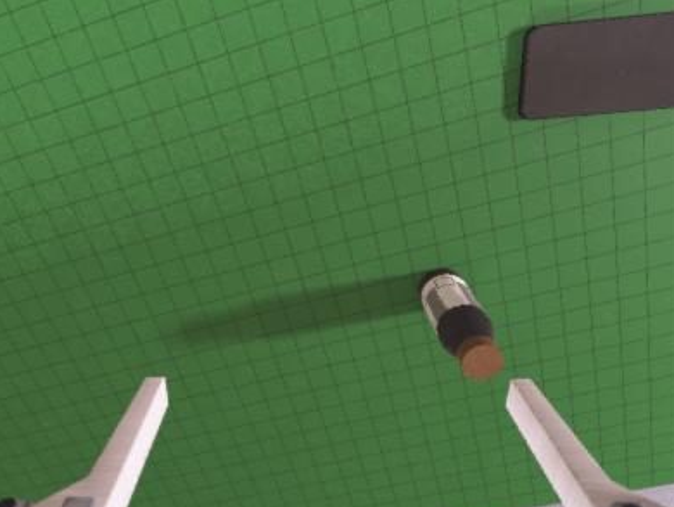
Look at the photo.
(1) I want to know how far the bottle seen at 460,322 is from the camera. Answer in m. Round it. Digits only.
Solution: 0.37
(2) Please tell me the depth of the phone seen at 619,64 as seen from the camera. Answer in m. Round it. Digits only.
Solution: 0.38
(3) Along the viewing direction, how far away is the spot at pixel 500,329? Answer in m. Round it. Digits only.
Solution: 0.48
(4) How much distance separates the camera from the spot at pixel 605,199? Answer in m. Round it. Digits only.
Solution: 0.43
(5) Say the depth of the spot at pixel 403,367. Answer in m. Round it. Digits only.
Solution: 0.49
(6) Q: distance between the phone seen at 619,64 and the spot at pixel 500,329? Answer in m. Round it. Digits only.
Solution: 0.25
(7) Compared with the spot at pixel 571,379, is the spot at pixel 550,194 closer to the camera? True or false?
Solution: True
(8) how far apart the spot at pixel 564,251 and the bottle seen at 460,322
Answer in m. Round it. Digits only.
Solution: 0.15
